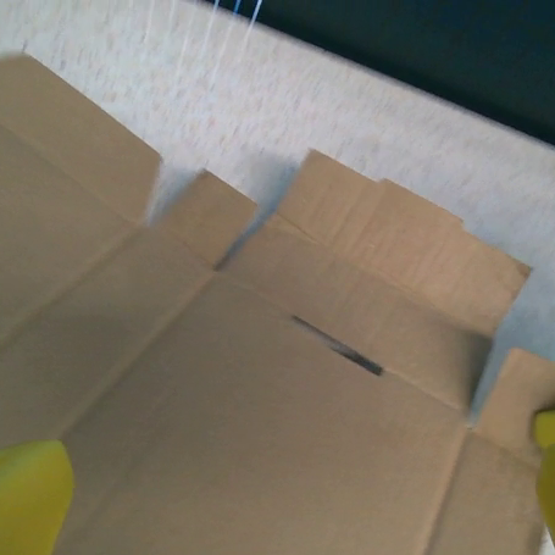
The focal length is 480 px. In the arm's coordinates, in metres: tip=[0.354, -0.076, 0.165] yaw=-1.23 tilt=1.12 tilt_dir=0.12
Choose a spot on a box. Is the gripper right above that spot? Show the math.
Box: pixel (367, 478)
Where the gripper would land: (159, 543)
Error right in the picture ≈ 0.091 m
Error up in the picture ≈ 0.031 m
Picture right, in the arm's axes = (cos(yaw), sin(yaw)) = (cos(-1.23), sin(-1.23)) = (0.334, -0.942)
Picture up, in the arm's axes = (-sin(yaw), cos(yaw)) = (0.942, 0.334)
Move = error right × picture right + error up × picture up = 0.091 × (0.334, -0.942) + 0.031 × (0.942, 0.334) = (0.060, -0.075) m
Target = tip + move = (0.354, -0.076) + (0.060, -0.075) = (0.414, -0.151) m
Length of the move = √(0.060² + (-0.075)²) = 0.096 m
Lined up (within 0.02 m)? 0.096 ≥ 0.02, so no
